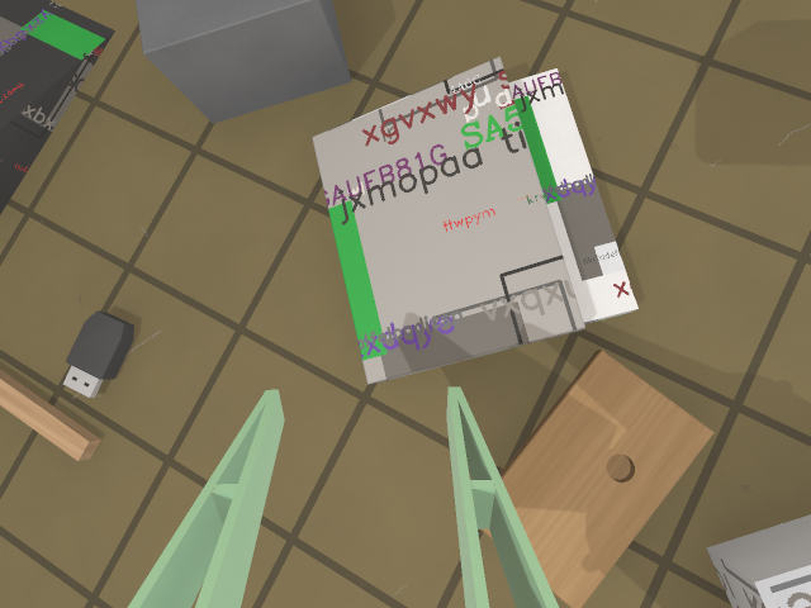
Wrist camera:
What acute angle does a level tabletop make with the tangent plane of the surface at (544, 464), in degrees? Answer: 0
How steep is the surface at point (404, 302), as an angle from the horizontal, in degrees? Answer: 11
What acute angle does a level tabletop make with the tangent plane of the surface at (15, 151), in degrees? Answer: 90
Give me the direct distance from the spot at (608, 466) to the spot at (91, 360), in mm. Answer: 204
